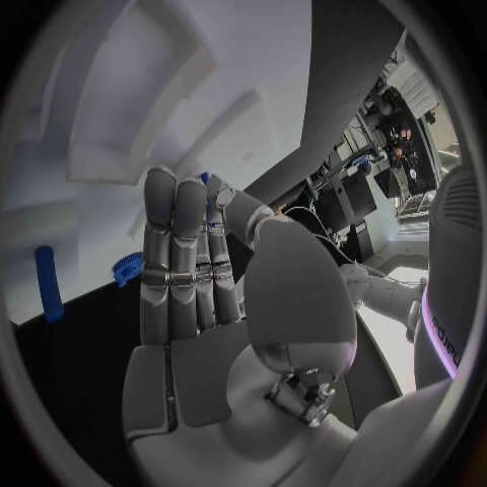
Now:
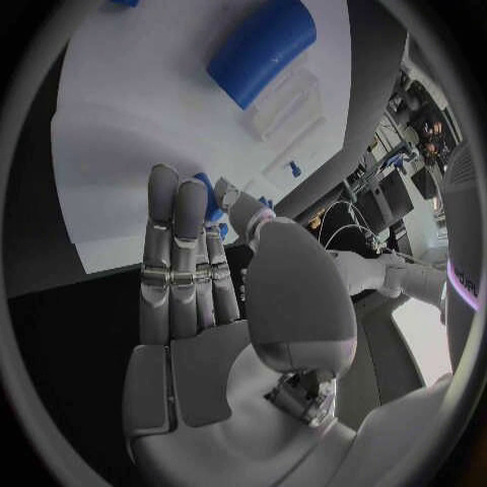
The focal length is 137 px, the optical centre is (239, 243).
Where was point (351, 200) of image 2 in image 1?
[312, 197]
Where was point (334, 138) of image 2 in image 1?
[286, 130]
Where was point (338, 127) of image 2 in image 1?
[292, 112]
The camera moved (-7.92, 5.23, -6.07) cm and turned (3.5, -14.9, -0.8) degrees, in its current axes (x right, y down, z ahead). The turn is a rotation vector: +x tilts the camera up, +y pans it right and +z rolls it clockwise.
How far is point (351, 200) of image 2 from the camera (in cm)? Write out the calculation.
In image 1: (312, 197)
Lens distortion: too large to triangulate
Depth by eye ≈ 92.9 cm
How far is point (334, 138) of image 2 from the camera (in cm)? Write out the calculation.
In image 1: (286, 130)
Lens distortion: too large to triangulate
Depth by eye ≈ 18.4 cm
